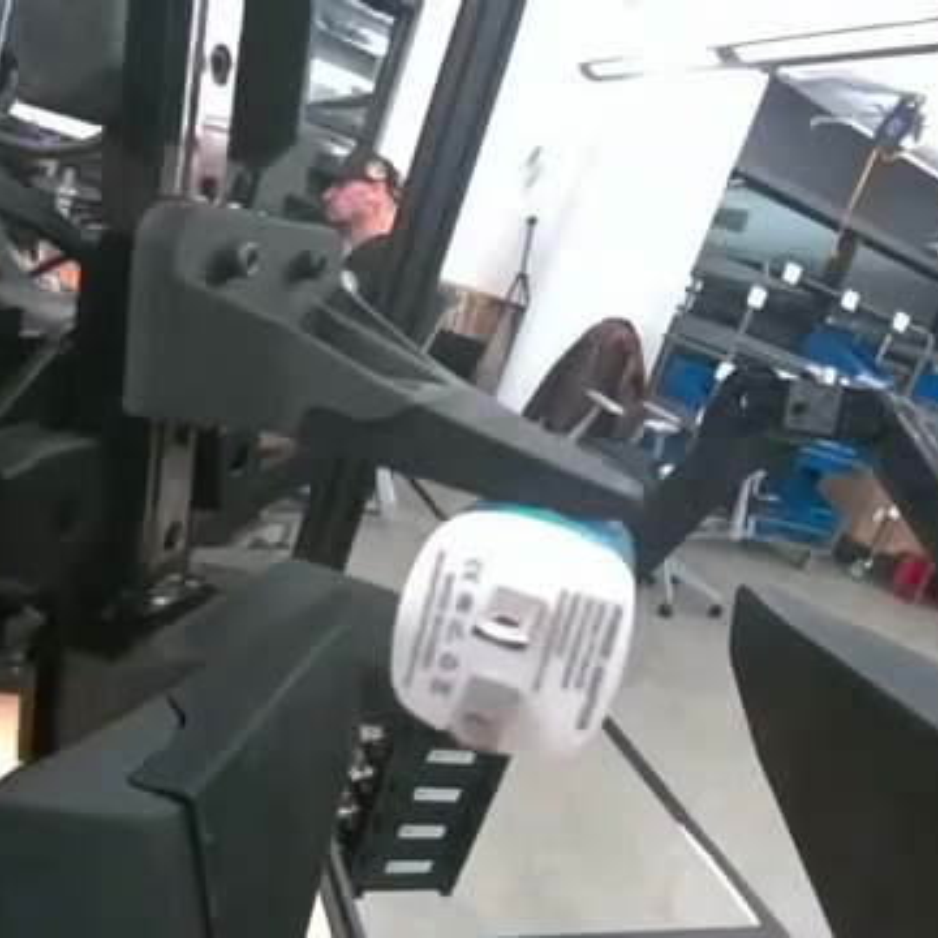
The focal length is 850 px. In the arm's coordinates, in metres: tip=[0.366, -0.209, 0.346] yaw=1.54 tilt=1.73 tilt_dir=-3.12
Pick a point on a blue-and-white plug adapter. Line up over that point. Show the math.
Blue-and-white plug adapter: at (514, 613)
Going straight down, the gripper lands at: (522, 723)
Gap right in the picture ≈ -0.005 m
Gap up in the picture ≈ 0.007 m
Picture right, in the arm's axes = (cos(yaw), sin(yaw)) = (cos(1.54), sin(1.54)) = (0.031, 1.000)
Picture up, in the arm's axes = (-sin(yaw), cos(yaw)) = (-1.000, 0.031)
Move = gap right * picture right + gap up * picture up = -0.005 * (0.031, 1.000) + 0.007 * (-1.000, 0.031) = (-0.007, -0.005) m
Target = tip + move = (0.366, -0.209) + (-0.007, -0.005) = (0.359, -0.214) m
Length of the move = sqrt((-0.007)^2 + (-0.005)^2) = 0.009 m
Already lined up (within 0.02 m)? 0.009 < 0.02, so yes
